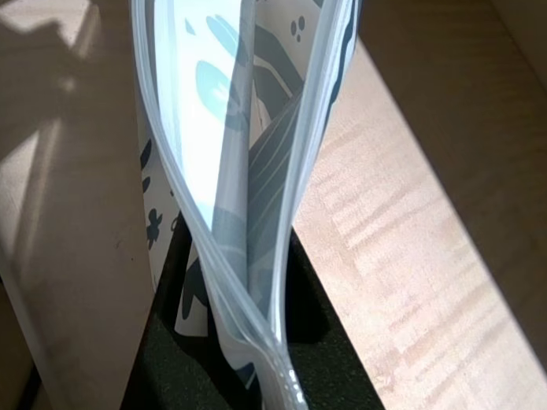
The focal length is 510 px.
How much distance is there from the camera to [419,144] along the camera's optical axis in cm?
29.3

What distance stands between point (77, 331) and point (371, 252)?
5.45 inches

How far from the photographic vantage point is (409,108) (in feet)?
0.985

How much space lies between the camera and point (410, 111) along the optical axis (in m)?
0.300

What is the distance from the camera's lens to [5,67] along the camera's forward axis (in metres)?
0.184

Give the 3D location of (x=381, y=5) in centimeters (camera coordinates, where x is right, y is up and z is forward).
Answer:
(6.5, 12.2, 32.1)

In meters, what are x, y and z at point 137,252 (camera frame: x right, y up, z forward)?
(-0.051, -0.018, 0.186)

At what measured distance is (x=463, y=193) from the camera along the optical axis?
29.9 cm

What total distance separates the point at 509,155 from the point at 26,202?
0.285 metres

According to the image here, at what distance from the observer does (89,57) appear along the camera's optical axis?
0.200 meters

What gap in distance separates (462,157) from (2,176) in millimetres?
247

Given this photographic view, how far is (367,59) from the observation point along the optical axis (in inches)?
11.66

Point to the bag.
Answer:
[229, 74]

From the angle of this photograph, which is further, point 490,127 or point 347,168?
point 490,127

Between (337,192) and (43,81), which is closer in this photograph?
(43,81)

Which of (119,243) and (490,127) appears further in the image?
(490,127)

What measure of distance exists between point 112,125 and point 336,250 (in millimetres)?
113

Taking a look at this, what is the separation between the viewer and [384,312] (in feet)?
0.783
